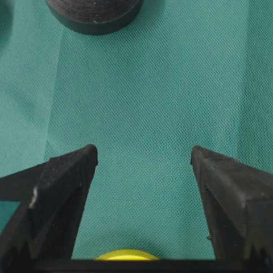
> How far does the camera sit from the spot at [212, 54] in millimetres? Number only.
252
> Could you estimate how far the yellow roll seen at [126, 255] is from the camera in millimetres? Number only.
220
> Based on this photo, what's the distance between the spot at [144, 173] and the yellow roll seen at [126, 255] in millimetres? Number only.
52
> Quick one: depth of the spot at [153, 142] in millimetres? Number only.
243
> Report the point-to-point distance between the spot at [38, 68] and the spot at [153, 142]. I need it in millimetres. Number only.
91
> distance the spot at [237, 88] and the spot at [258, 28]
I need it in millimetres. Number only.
46
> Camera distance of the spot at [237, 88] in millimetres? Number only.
249
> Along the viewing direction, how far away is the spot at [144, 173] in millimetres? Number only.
240
